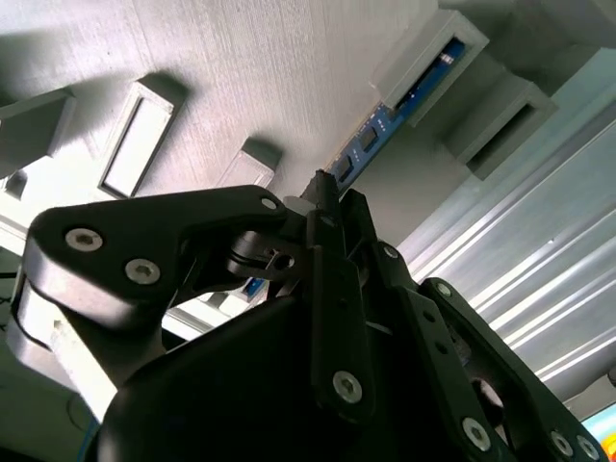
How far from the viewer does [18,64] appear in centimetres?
15.4

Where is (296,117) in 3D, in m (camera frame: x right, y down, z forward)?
(-0.004, -0.046, 0.160)

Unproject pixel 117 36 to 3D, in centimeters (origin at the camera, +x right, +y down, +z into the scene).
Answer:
(-7.3, -7.4, 14.6)

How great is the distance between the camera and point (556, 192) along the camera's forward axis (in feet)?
0.588

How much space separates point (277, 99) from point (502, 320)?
0.179m

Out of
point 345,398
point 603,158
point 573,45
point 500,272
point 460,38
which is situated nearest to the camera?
point 345,398

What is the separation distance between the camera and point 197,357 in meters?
0.066

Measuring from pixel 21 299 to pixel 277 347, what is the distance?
52 millimetres

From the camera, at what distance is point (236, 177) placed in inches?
6.55

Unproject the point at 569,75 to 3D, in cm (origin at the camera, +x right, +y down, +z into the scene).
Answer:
(10.3, -6.0, 14.8)

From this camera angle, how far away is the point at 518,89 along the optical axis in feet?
0.428

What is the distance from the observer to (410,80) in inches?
5.05

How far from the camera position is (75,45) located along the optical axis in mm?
148

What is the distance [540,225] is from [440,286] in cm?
10.1

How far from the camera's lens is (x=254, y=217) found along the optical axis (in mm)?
104

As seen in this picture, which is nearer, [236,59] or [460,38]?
[460,38]

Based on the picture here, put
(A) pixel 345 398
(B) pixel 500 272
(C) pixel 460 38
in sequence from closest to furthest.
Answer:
(A) pixel 345 398 < (C) pixel 460 38 < (B) pixel 500 272

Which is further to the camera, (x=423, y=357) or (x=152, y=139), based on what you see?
(x=152, y=139)

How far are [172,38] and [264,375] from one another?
13.3cm

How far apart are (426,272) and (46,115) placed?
0.629 feet

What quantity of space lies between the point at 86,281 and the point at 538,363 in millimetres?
264

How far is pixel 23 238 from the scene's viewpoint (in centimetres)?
20.8

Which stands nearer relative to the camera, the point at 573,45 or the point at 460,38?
the point at 460,38
